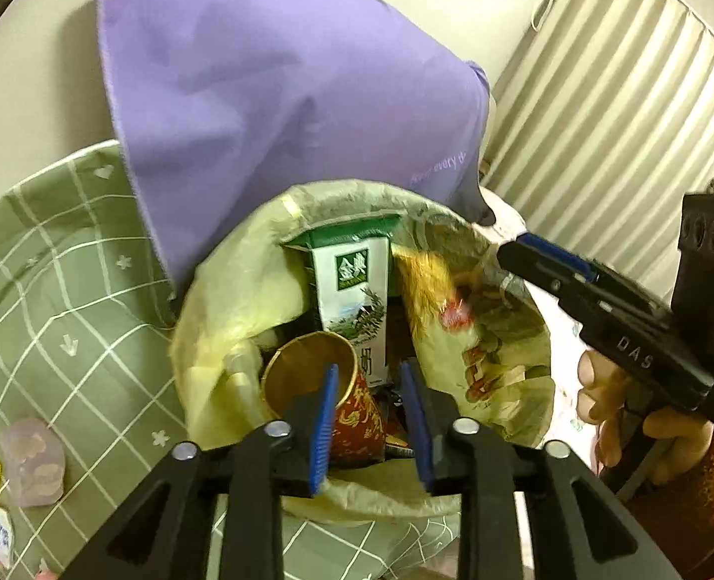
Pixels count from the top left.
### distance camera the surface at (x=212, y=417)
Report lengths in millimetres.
Around 125 mm

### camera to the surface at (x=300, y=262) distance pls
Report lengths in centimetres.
Around 19.9 cm

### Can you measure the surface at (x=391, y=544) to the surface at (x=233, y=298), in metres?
Around 0.228 m

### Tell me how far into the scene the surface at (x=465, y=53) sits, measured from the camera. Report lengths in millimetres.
Around 824 mm

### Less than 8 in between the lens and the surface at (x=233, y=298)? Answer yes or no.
Yes

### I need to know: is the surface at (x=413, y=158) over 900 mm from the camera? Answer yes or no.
No

